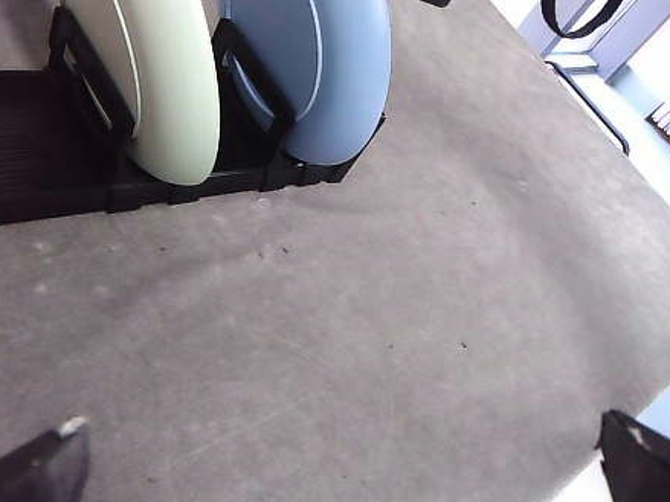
- Range to the spot at pixel (51, 131)? I need it in cm. Return JSON.
- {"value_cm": 48.1}
- How far is the spot at pixel (315, 84) from where the picture was taken? I need it in cm. Return JSON.
- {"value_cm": 47.2}
- Work out how far the spot at pixel (186, 189) is from the camera's viewpoint. I need it in cm. Return JSON.
- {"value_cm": 50.0}
- Guess how far the spot at pixel (400, 356) is from the lens. I need it in cm. Return JSON.
- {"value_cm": 51.9}
- Report the depth value at the spot at pixel (571, 260). I need it in cm. Return JSON.
- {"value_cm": 73.3}
- Give the 3D distance separating the spot at pixel (51, 131) and the spot at pixel (400, 356). I need it in cm. Return JSON.
- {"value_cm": 29.4}
